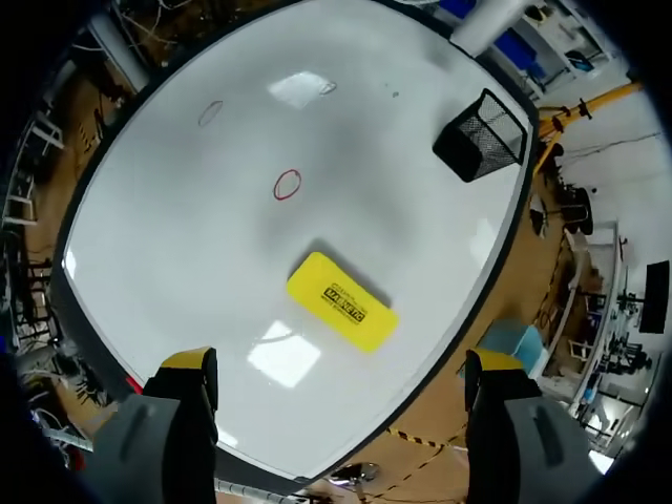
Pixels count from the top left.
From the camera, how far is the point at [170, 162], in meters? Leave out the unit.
0.196
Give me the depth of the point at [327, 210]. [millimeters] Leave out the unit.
227
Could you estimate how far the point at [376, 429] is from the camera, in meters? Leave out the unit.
0.234
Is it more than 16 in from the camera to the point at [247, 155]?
no
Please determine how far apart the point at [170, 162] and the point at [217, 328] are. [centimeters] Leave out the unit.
21.1
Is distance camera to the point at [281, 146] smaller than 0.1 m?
no
